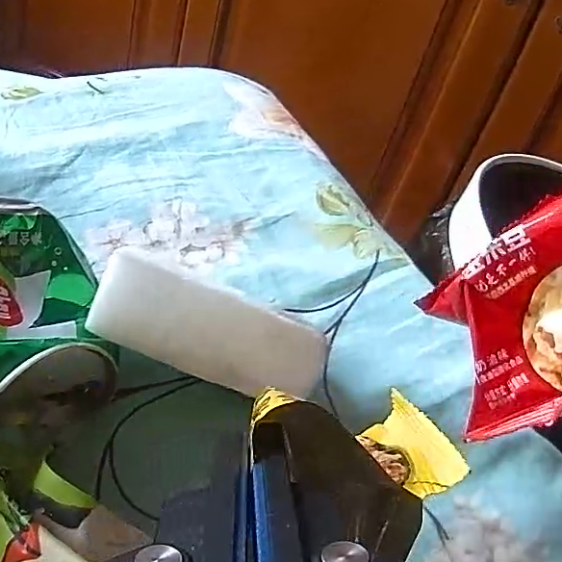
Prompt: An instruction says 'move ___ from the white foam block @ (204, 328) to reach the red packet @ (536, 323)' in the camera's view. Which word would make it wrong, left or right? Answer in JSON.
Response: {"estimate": "left"}

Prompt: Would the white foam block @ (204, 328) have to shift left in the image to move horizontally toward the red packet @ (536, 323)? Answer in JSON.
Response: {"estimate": "no"}

